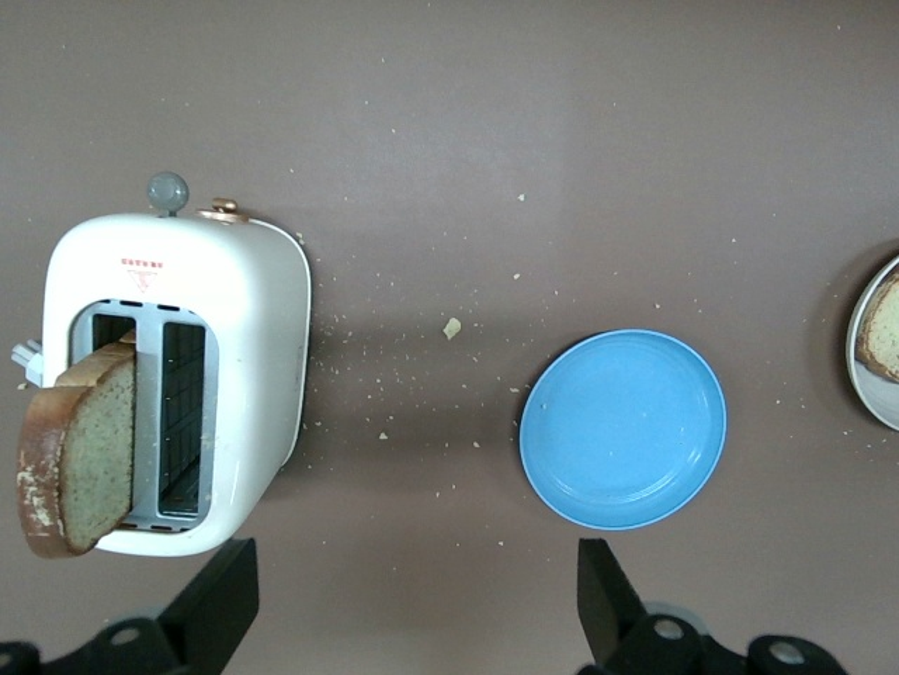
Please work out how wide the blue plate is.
It measures about 20 cm.
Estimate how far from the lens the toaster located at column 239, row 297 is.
The camera is 33 cm from the toaster located at column 239, row 297.
